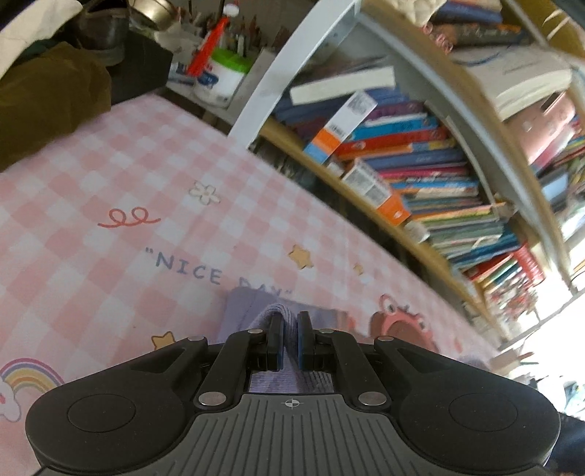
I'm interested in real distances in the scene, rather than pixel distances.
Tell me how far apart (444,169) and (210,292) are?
467 millimetres

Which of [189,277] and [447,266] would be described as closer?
[189,277]

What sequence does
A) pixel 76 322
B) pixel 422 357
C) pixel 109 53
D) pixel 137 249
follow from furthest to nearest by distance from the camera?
pixel 109 53
pixel 137 249
pixel 76 322
pixel 422 357

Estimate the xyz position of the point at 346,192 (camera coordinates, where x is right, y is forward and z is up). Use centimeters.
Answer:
(9.2, 46.2, 10.3)

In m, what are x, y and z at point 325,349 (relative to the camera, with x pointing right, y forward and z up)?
(0.012, 0.096, -0.036)

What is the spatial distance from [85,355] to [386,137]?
519mm

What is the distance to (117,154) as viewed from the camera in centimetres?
25.2

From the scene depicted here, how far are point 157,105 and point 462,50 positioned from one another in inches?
20.22

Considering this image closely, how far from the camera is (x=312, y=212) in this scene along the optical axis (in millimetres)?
417

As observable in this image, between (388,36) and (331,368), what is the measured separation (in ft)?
1.738

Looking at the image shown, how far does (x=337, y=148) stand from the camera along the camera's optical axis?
1.549ft

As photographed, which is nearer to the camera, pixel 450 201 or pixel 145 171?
pixel 145 171

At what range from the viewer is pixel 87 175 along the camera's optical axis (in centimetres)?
21.3

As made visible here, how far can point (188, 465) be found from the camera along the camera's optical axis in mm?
37

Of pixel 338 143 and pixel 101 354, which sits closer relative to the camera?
pixel 101 354

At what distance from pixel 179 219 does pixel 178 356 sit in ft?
0.678

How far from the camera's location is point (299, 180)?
1.687 ft

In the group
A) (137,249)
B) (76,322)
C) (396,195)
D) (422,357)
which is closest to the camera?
(422,357)

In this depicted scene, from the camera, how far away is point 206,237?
0.875ft

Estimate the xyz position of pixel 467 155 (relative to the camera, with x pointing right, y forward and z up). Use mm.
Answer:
(318, 405, 178)

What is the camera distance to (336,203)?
0.587m

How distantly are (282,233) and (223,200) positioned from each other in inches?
3.33

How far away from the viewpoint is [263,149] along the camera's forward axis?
0.485 m
